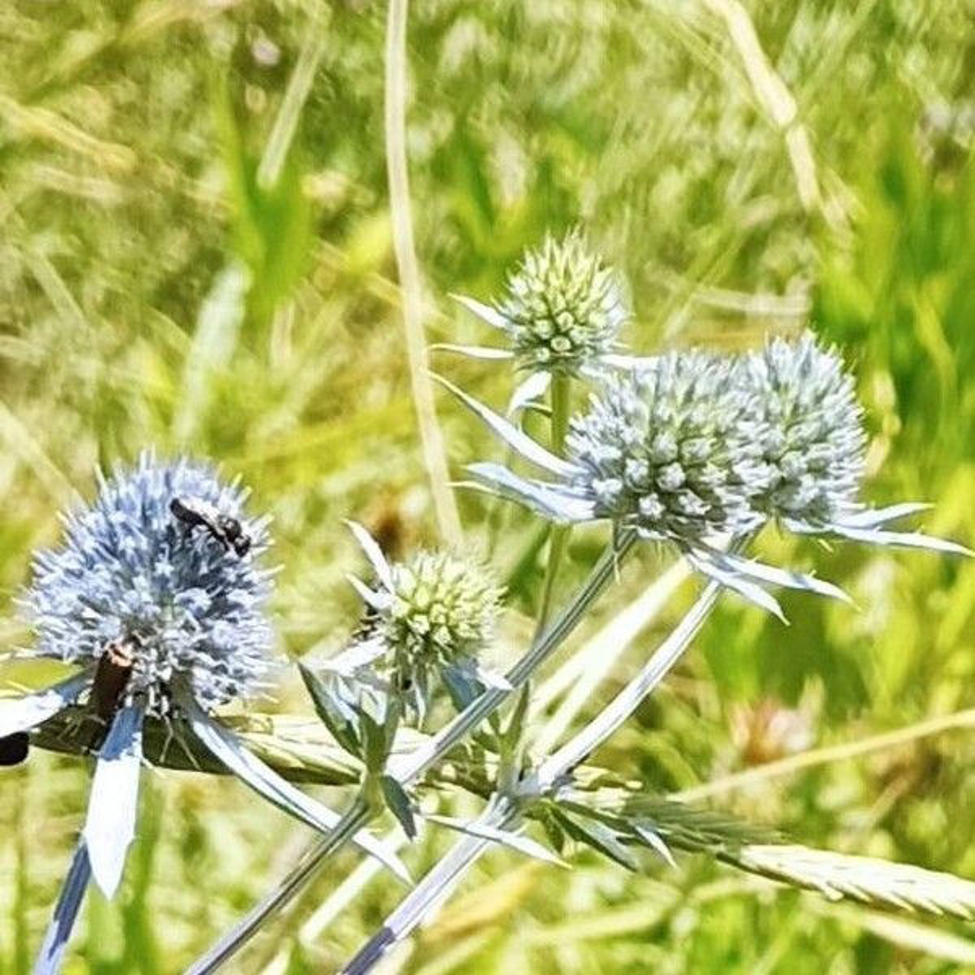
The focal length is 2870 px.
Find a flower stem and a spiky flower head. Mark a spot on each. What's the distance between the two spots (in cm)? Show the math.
Flower stem: pixel (556, 528), depth ≈ 21.7 cm
Spiky flower head: pixel (156, 587), depth ≈ 20.6 cm
Gap across the image ≈ 2.9 cm
Depth gap = 21.7 − 20.6 = 1.1 cm
Straight-line distance = √(gap across the image² + depth gap²) = √(2.9² + 1.1²) = 3.1 cm
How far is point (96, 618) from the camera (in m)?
0.204
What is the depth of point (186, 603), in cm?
20.6
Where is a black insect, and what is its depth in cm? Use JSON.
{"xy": [212, 524], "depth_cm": 20.1}
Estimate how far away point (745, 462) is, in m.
0.219
